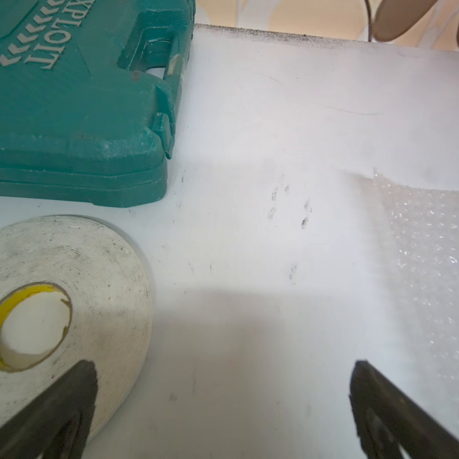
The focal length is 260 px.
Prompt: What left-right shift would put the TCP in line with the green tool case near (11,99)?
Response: Close to 12 centimetres left.

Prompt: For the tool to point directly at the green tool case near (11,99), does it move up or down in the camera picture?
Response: Looks like up.

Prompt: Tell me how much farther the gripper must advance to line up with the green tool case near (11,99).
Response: 10 centimetres more.

